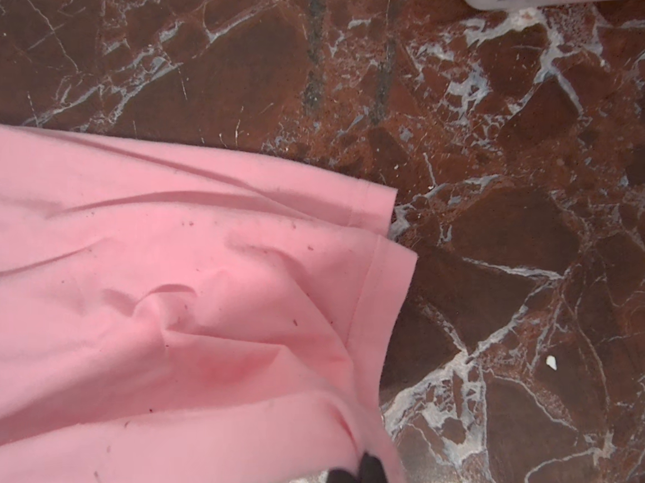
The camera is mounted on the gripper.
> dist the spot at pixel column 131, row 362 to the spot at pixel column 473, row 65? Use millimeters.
258 millimeters
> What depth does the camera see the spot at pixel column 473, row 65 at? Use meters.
0.230 meters
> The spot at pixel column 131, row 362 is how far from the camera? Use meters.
0.214 meters
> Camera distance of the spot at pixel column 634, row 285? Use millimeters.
201 millimeters
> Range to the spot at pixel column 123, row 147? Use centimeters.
23.9 centimeters
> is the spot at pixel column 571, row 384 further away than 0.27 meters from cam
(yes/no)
no
